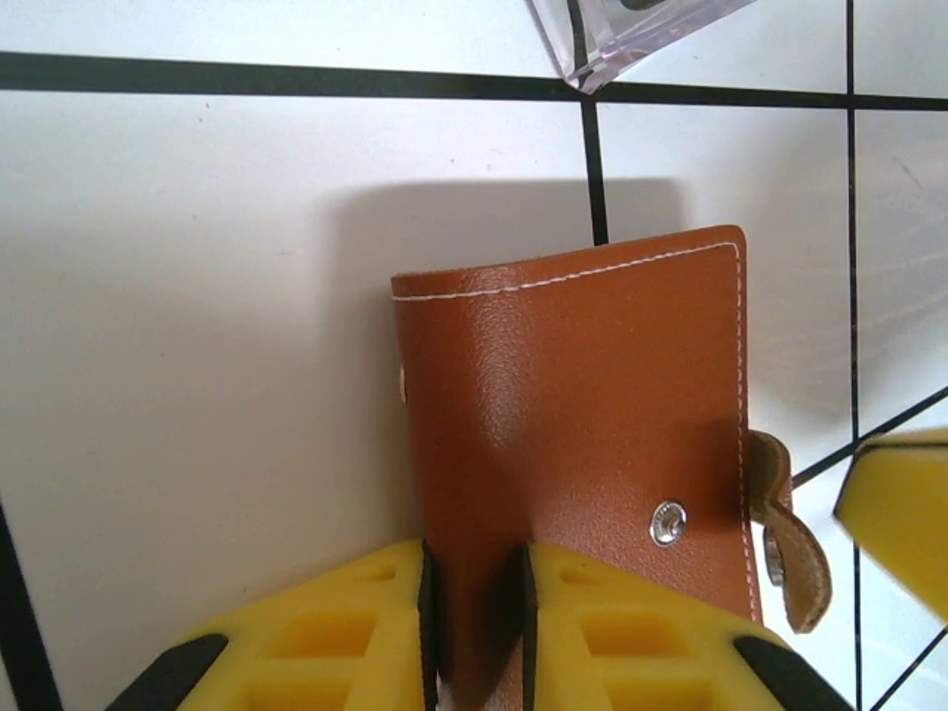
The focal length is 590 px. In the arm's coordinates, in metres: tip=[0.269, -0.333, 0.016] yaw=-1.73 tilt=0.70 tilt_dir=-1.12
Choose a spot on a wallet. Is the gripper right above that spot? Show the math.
Wallet: pixel (573, 384)
Spot straight below the gripper: (480, 572)
Offset right in the image ≈ 0.010 m
Offset up in the image ≈ 0.030 m
Image right, in the arm's axes = (cos(yaw), sin(yaw)) = (cos(-1.73), sin(-1.73)) = (-0.159, -0.987)
Image up, in the arm's axes = (-sin(yaw), cos(yaw)) = (0.987, -0.159)
Move = offset right · image right + offset up · image up = 0.010 · (-0.159, -0.987) + 0.030 · (0.987, -0.159) = (0.028, -0.015) m
New position = tip + move = (0.269, -0.333) + (0.028, -0.015) = (0.297, -0.348) m
Length of the move = √(0.028² + (-0.015)²) = 0.032 m
Lined up (within 0.02 m)? 0.032 ≥ 0.02, so no
